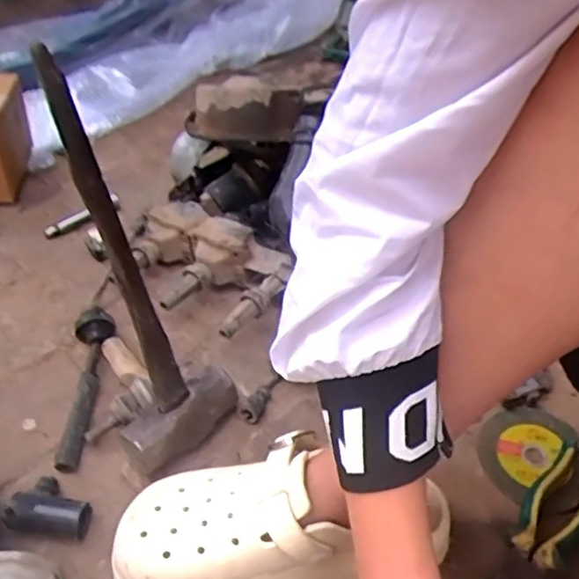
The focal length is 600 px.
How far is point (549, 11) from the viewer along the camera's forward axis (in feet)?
0.706

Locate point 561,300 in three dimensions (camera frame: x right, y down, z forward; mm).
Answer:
(128, 5, 282)

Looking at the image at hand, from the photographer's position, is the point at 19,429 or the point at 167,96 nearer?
the point at 19,429

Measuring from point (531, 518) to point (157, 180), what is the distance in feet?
2.243

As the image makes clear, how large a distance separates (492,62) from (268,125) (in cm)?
47.6

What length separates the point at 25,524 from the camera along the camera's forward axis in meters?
0.467

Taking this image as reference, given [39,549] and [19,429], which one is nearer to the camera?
[39,549]

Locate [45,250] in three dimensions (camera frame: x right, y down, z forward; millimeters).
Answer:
(-305, -49, 749)

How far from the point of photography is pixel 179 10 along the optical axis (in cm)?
128.8

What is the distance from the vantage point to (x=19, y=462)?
0.532 m

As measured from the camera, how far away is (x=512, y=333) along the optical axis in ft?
1.010

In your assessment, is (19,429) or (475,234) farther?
(19,429)

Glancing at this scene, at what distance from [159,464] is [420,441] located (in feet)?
0.915

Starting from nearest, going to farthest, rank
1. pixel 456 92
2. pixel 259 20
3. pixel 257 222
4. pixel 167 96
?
pixel 456 92, pixel 257 222, pixel 167 96, pixel 259 20

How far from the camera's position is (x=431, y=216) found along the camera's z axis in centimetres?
27.6

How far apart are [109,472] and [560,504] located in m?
0.394

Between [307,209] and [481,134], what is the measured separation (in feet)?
0.331

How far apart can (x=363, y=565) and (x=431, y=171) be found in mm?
201

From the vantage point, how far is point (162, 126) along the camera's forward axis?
1.061 metres

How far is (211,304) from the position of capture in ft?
2.247

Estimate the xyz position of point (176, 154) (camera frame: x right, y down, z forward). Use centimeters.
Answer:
(-15.0, -17.9, 79.4)

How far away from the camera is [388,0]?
0.824 ft

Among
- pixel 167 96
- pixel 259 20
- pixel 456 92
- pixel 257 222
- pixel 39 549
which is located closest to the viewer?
pixel 456 92
